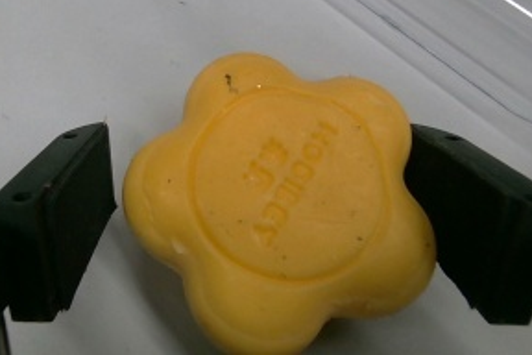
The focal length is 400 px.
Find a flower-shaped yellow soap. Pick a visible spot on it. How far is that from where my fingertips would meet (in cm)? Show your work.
Where the fingertips would meet: pixel (250, 156), depth ≈ 11.2 cm
Flower-shaped yellow soap: pixel (272, 208), depth ≈ 7.5 cm
Forward = object depth - fingertip depth = 7.5 - 11.2 = -3.7 cm
Right of the fingertips ≈ 0.1 cm
Down from the fingertips ≈ 0.7 cm
Total distance = sqrt(forward^2 + right^2 + down^2) = sqrt((-3.7)^2 + 0.1^2 + 0.7^2) = 3.8 cm
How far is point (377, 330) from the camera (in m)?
0.099
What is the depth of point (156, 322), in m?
0.100
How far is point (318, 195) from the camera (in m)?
0.076
